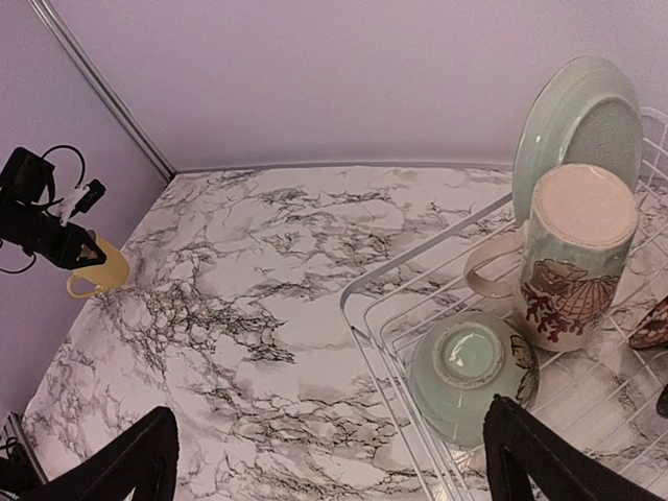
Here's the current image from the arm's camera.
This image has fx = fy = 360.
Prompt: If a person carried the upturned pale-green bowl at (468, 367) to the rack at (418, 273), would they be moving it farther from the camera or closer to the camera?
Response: farther

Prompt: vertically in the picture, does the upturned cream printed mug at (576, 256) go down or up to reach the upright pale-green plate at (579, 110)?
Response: up

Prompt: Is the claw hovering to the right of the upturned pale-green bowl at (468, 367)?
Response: no

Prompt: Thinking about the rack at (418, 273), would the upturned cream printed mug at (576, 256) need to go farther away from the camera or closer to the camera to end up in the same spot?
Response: farther

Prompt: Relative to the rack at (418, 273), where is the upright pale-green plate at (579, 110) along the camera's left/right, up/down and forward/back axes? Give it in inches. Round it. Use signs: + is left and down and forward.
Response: [-4, -5, -7]

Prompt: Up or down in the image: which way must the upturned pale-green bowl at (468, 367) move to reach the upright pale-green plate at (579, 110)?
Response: up

